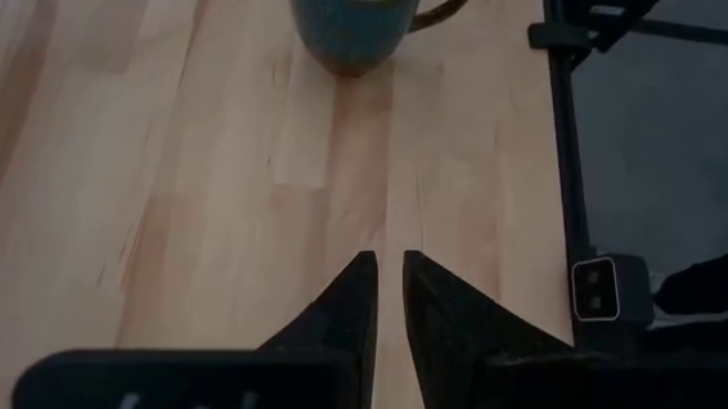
camera to the dark mug seen at <354, 17> distance pls
(A) 28.9cm (B) 14.8cm

A

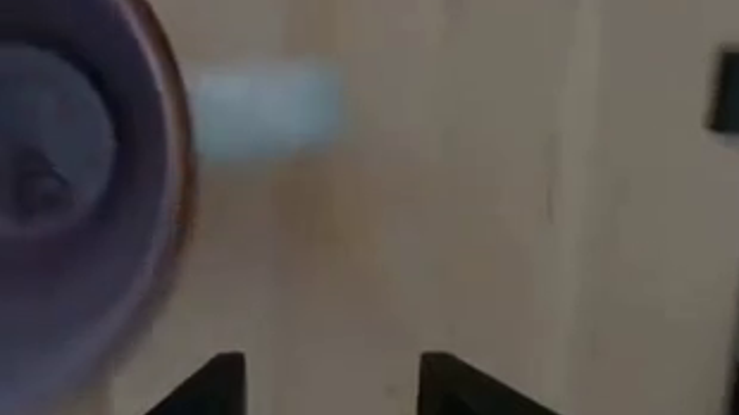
camera to the spot at pixel <151, 370> distance pls
(A) 21.7cm (B) 10.9cm

A

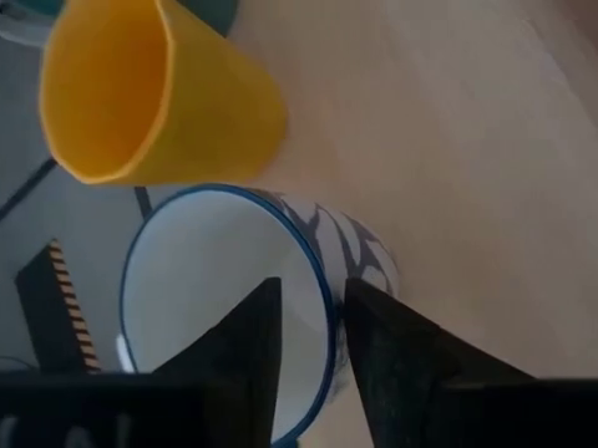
camera to the spot at pixel <207, 258> distance pls
(A) 7.0cm (B) 5.0cm (C) 14.0cm (D) 9.9cm

C

